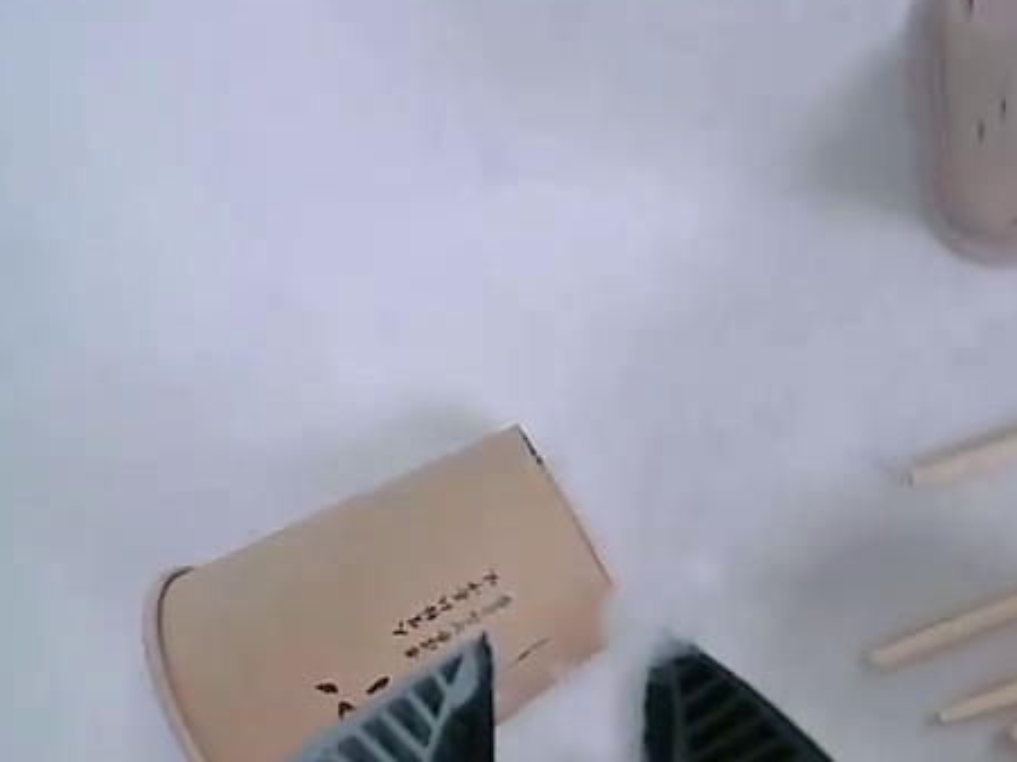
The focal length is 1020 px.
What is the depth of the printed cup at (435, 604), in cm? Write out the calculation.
Actual size ≈ 8.4 cm
Edges: (170, 717), (589, 539)
Size in the image = √((589 − 170)² + (717 − 539)²) = 455 px
Distance = focal length × actual size / size in the image = 1020 × 8.4 / 455 = 18.8 cm
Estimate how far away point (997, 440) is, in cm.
23.5
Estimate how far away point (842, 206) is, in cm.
23.4
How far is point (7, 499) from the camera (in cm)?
26.0
